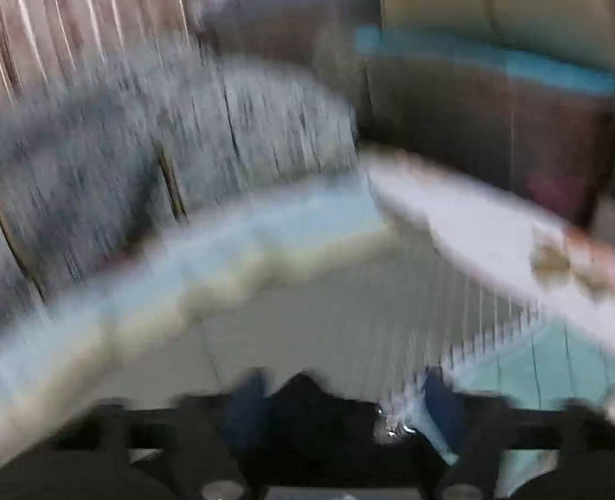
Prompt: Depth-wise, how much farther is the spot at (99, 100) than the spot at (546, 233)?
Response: 10 centimeters

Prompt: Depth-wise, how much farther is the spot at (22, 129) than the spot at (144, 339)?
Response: 7 centimeters

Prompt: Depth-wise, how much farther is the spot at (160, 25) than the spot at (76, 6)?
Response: 14 centimeters

